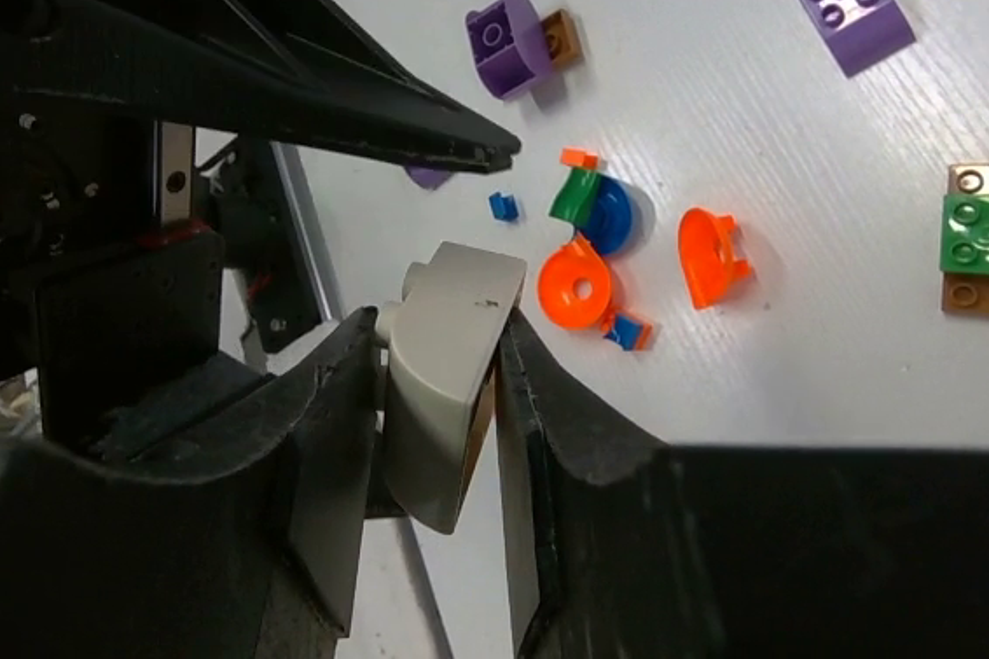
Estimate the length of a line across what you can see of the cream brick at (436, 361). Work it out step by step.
Actual size ≈ 5.2 cm
Endpoints: (402, 506), (464, 247)
Size in pixels = √((464 − 402)² + (506 − 247)²) = 266 px
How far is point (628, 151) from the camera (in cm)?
39.9
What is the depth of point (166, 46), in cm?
10.5
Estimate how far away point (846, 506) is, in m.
0.031
